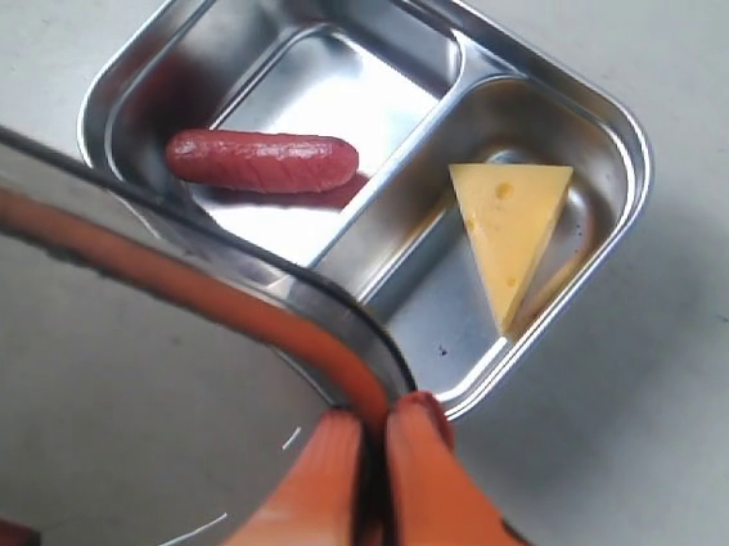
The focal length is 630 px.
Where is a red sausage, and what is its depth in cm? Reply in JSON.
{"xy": [262, 159], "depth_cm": 29.8}
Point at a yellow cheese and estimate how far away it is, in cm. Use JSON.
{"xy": [509, 225], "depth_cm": 25.8}
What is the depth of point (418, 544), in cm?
7.2
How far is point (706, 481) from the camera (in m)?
0.25
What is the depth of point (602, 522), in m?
0.25
